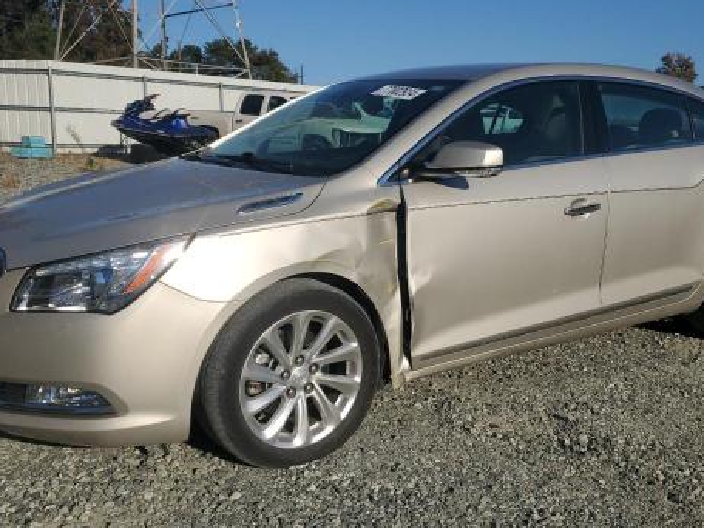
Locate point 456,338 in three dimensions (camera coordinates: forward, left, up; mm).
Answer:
(3720, -478, -343)

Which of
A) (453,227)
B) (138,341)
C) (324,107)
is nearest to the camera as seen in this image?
(138,341)

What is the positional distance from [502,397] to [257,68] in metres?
62.6

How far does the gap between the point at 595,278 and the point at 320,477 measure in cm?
181

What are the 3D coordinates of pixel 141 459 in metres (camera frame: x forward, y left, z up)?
(3.47, 0.89, -0.82)

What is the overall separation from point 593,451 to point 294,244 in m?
1.58

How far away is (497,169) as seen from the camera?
3742mm

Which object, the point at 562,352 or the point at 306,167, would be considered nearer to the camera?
the point at 306,167

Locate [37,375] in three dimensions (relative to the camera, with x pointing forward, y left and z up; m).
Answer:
(3.04, 1.14, -0.41)

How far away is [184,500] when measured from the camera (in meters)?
3.11

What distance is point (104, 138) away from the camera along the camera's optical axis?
74.2 feet

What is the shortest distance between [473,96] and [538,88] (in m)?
0.46

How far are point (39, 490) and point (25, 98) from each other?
20141 mm

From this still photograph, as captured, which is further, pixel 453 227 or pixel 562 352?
pixel 562 352

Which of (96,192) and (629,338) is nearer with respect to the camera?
(96,192)

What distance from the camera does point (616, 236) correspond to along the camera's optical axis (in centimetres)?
419

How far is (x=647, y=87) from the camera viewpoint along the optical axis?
4.66 metres

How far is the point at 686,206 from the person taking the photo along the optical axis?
449cm

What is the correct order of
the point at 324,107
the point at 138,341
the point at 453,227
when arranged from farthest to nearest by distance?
the point at 324,107 > the point at 453,227 > the point at 138,341

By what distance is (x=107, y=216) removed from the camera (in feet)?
10.7

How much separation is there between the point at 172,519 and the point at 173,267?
914 mm

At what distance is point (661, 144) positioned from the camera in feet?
15.0

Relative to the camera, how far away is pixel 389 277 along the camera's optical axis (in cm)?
353
